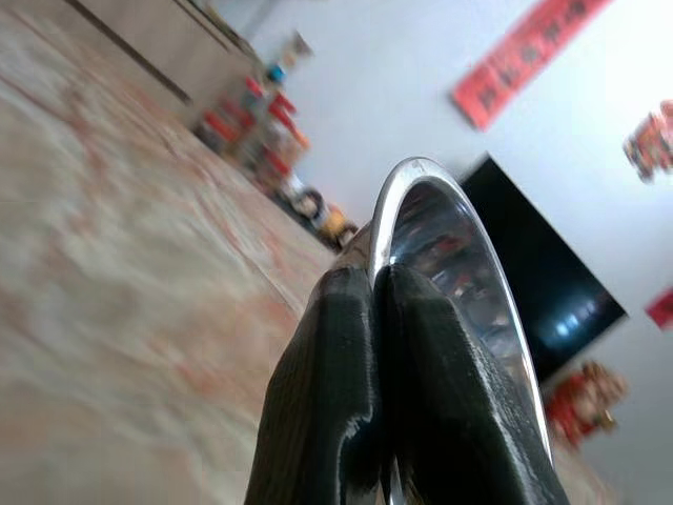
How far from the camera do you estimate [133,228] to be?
41.8cm

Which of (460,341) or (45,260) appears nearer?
(460,341)

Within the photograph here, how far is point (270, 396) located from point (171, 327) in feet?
1.003

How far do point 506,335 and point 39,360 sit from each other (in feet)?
0.828

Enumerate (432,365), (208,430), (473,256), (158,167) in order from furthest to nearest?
(158,167) → (208,430) → (473,256) → (432,365)

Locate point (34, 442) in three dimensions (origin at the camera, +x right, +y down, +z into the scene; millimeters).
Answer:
(-144, 90, 200)

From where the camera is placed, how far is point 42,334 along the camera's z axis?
0.249 meters

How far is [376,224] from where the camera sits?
104 mm

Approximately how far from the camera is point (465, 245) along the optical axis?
205 millimetres

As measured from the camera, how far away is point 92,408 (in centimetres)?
23.4

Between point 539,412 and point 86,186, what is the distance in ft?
1.410

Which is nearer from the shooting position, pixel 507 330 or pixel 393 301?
pixel 393 301

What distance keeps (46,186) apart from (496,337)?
1.249 feet

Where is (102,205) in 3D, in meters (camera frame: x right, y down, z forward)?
(-0.229, -0.045, 0.410)

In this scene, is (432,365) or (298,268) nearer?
(432,365)

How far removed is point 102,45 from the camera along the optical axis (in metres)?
0.963

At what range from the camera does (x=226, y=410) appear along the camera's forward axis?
313mm

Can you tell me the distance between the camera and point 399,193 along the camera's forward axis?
122mm

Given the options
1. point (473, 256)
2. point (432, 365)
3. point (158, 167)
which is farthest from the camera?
point (158, 167)

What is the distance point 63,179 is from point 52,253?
12.1cm

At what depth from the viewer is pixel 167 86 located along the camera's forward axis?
1.015 m

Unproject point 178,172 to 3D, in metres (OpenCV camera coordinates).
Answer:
(-0.242, -0.121, 0.637)

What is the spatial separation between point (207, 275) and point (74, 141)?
0.213 meters
